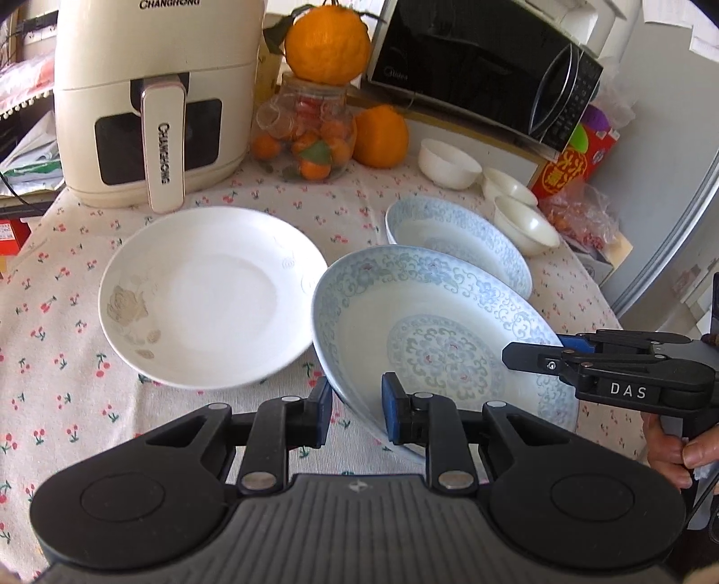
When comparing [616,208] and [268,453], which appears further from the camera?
[616,208]

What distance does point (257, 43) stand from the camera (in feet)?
0.848

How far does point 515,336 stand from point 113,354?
0.283m

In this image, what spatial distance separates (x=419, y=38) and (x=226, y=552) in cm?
57.5

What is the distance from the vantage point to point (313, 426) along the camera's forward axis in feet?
0.319

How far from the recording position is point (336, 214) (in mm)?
357

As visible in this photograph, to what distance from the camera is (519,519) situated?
4.5 centimetres

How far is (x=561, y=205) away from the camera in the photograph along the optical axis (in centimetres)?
75.1

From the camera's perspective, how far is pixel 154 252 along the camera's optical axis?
0.238m

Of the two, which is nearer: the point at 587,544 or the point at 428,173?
the point at 587,544

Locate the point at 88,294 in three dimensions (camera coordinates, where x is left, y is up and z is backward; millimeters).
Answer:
(218, 10, -208)

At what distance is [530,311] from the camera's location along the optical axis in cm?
21.6

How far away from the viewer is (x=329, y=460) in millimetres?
185

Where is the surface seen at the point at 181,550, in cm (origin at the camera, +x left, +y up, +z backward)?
(2.8, -3.9, -3.8)

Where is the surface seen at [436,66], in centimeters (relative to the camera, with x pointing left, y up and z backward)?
(-12.7, 38.3, -42.3)

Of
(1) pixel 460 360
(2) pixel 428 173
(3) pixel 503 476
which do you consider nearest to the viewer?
(3) pixel 503 476

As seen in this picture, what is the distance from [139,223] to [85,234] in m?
0.062

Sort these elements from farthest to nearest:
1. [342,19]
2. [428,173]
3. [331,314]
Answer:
[428,173]
[342,19]
[331,314]

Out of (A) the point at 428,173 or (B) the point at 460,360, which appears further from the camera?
(A) the point at 428,173

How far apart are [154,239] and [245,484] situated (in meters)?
0.249

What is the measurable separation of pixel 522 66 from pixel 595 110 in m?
0.241

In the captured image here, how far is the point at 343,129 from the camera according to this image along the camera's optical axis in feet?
1.238

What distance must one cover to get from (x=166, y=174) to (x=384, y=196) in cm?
27.1
